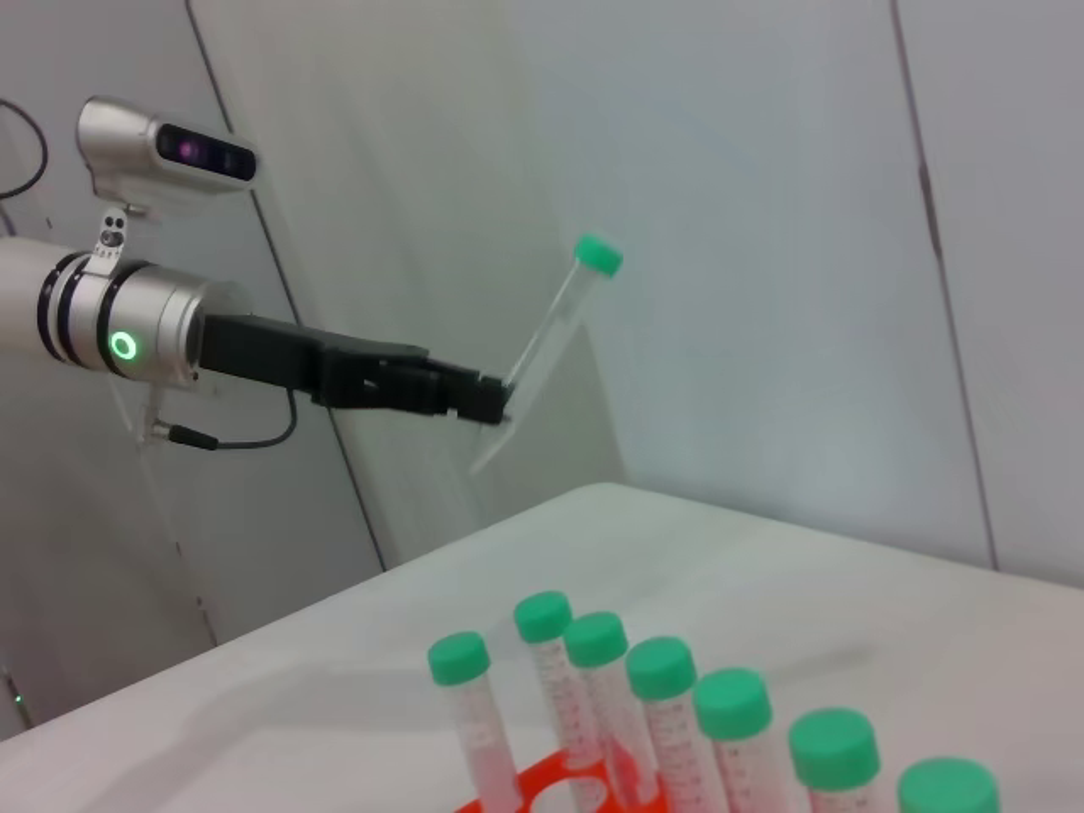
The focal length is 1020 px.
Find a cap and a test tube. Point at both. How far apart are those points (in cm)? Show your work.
Cap: at (834, 746), depth ≈ 24.5 cm
Test tube: at (458, 656), depth ≈ 35.5 cm
Offset in the image plane ≈ 10.0 cm
Depth offset = 35.5 − 24.5 = 11.0 cm
Total distance = √(offset in the image plane² + depth offset²) = √(10.0² + 11.0²) = 14.9 cm
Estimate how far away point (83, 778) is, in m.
0.64
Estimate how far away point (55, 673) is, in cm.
169.0
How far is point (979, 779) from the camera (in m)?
0.22
